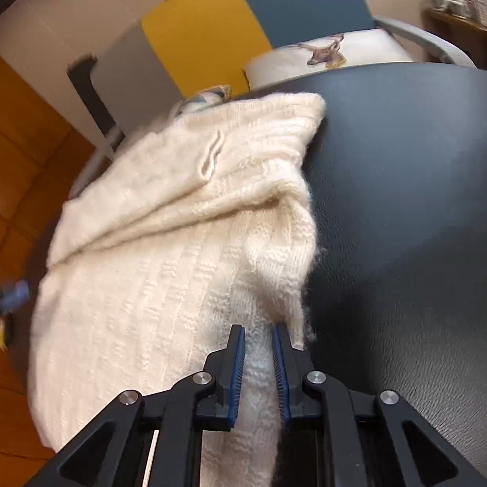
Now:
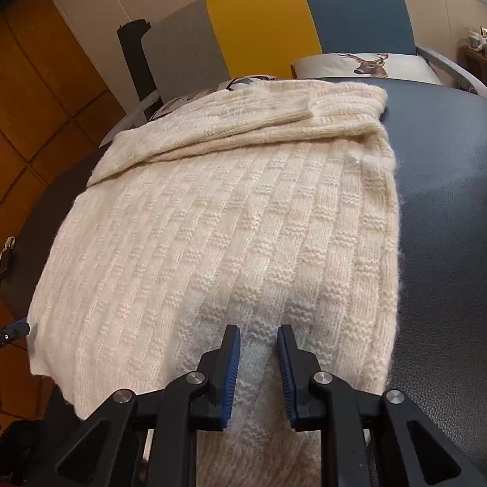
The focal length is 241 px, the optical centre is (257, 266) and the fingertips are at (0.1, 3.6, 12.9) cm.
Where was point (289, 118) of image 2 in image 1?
[181, 191]
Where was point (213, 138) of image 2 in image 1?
[119, 227]
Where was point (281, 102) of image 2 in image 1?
[179, 160]
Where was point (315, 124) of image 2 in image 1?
[208, 196]
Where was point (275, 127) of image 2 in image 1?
[169, 206]
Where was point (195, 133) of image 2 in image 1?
[105, 220]
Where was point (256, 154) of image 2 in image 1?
[155, 250]
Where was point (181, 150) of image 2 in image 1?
[98, 243]
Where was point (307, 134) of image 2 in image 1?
[199, 216]
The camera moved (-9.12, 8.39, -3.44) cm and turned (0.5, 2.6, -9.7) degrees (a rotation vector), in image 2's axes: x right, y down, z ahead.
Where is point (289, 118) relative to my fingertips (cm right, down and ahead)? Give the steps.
In image 1: (181, 191)
Lens distortion: too large to triangulate
Depth ~ 21.3 cm
Right of the camera ~ 3.3 cm
Down from the camera ~ -15.3 cm
Offset = (right, down, depth) - fingertips = (3.3, -15.3, 21.3) - (0.1, 3.6, 12.9) = (3.2, -18.9, 8.4) cm
Between the fingers? no
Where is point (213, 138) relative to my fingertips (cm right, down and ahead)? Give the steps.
In image 1: (119, 227)
Lens distortion: too large to triangulate
Depth ~ 24.3 cm
Right of the camera ~ -5.0 cm
Down from the camera ~ -14.6 cm
Offset = (right, down, depth) - fingertips = (-5.0, -14.6, 24.3) - (0.1, 3.6, 12.9) = (-5.1, -18.2, 11.4) cm
Between the fingers? no
